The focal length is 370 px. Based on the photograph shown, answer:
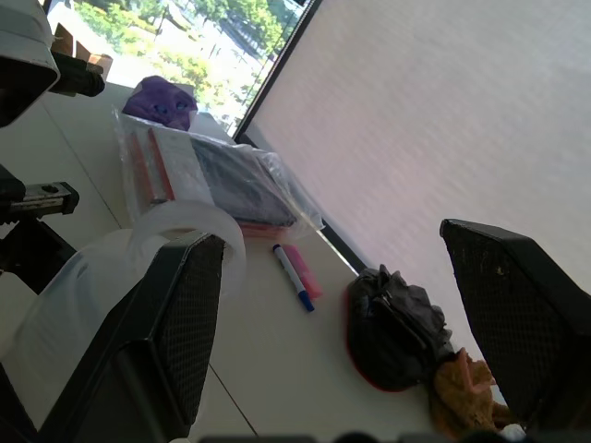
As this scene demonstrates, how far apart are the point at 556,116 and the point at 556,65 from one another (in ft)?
0.277

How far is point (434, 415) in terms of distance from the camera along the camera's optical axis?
0.503 metres

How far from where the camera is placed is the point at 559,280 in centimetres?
6.7

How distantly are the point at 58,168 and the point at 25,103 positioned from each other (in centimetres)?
33.8

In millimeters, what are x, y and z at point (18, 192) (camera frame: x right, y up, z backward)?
(-114, 13, -148)

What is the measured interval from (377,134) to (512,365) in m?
0.790

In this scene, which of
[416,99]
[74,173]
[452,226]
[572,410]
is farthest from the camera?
[416,99]

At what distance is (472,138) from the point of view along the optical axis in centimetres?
69.3

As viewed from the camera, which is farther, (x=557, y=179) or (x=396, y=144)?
(x=396, y=144)

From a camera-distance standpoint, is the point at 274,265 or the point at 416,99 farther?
the point at 416,99

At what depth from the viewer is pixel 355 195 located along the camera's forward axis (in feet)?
2.836

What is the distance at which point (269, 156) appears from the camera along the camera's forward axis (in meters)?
0.646

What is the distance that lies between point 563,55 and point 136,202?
709 mm

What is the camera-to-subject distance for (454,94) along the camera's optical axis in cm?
70.5

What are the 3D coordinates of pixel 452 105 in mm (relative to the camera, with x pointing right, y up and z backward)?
(318, 232, -711)

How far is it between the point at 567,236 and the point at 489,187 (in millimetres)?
150

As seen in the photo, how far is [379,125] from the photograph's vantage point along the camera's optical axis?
0.807 m

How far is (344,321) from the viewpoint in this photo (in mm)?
562

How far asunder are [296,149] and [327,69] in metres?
0.208

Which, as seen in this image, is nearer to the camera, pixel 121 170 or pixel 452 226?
pixel 452 226

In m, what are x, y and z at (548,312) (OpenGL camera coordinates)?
(0.045, -0.016, -0.062)

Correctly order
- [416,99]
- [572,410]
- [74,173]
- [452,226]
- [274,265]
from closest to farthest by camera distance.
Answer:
1. [572,410]
2. [452,226]
3. [74,173]
4. [274,265]
5. [416,99]

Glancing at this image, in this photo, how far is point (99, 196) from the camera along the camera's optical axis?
1.460ft
